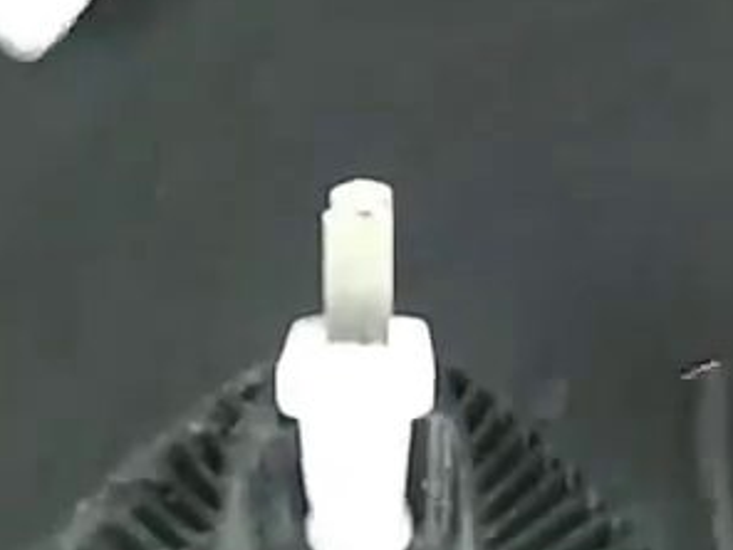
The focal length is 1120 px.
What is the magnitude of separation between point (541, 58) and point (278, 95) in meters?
0.055

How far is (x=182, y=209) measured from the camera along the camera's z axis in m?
0.238

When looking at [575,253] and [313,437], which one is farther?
[575,253]

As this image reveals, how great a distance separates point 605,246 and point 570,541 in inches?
6.08

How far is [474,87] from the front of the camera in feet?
0.760

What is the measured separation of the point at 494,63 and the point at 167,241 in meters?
0.078

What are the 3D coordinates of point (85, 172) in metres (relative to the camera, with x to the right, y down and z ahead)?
(-0.057, -0.021, 0.233)

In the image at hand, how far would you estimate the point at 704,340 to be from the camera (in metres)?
0.258

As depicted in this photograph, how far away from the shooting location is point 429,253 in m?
0.245

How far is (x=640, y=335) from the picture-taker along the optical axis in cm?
25.7

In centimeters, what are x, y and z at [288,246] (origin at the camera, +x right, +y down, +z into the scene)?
(-1.7, -0.6, 24.2)

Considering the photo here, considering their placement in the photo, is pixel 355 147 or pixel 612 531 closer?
pixel 612 531

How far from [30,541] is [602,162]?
0.512 ft

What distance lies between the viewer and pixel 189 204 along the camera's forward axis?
0.779 feet

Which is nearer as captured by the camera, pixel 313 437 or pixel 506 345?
pixel 313 437

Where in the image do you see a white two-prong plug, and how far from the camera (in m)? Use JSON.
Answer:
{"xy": [355, 338], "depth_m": 0.120}

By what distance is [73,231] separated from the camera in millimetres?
238

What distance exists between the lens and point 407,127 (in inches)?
9.21
